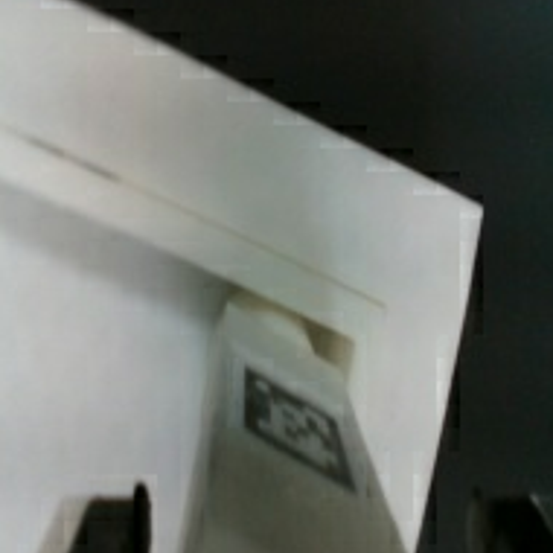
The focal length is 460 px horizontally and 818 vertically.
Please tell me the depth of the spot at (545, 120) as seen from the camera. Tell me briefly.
Roughly 14.3cm.

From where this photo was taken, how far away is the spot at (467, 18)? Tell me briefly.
It's 13.8cm away.

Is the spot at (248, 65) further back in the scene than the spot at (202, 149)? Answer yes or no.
yes

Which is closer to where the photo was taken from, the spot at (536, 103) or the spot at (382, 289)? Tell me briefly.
The closer one is the spot at (382, 289).

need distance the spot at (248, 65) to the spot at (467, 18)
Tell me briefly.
6.5cm or so.

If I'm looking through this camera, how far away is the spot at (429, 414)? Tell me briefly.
About 11.9cm from the camera.

